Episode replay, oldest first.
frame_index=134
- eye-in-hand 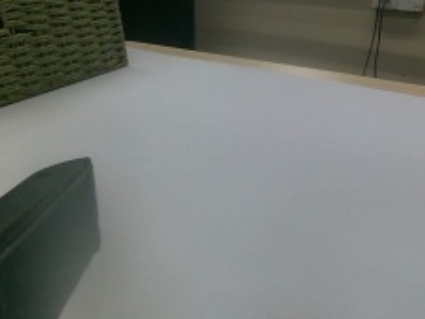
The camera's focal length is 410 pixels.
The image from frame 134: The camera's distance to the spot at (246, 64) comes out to 23 inches.
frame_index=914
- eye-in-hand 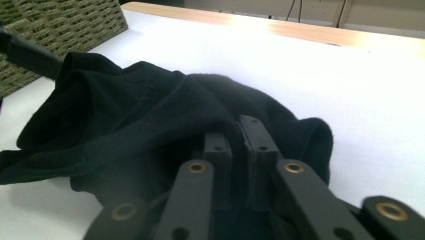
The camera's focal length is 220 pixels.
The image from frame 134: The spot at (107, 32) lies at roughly 20 inches from the camera.
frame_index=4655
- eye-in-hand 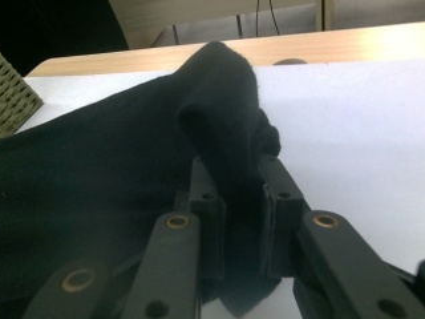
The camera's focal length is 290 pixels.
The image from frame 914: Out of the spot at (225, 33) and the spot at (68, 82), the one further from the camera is the spot at (225, 33).
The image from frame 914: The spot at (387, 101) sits 9 inches from the camera.
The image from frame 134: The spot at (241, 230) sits 9 inches from the camera.
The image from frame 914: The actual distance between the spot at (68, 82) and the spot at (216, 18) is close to 14 inches.
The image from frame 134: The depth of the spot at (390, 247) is 9 inches.
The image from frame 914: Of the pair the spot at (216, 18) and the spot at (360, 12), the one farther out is the spot at (360, 12).
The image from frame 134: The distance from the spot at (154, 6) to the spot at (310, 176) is 45 inches.
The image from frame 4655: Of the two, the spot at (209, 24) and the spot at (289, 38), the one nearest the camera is the spot at (289, 38).
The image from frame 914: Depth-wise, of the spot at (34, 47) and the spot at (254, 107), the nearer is the spot at (254, 107).
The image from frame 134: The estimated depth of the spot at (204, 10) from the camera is 69 inches.
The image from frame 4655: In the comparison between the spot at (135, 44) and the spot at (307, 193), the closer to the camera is the spot at (307, 193).
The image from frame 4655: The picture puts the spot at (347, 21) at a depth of 60 inches.
